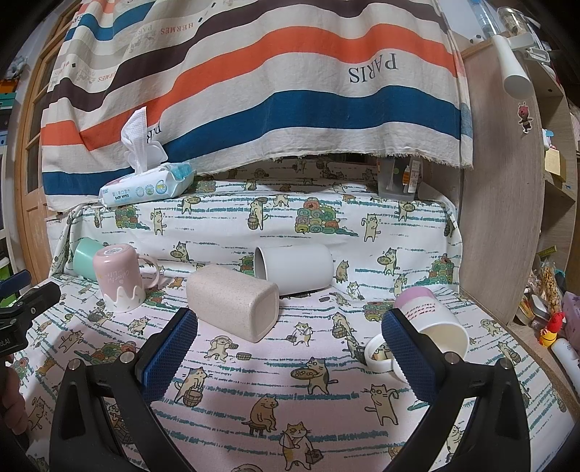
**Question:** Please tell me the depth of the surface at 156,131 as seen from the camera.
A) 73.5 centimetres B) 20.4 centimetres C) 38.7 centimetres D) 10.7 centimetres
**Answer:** C

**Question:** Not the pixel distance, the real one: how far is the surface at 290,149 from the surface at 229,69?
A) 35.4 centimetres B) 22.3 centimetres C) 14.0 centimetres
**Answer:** B

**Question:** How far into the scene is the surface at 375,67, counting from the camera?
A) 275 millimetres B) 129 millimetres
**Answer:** A

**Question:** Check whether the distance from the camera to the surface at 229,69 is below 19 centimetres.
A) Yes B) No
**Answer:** B

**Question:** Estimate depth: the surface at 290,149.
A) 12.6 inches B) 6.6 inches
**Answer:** A

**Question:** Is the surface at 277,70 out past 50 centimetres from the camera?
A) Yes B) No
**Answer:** B

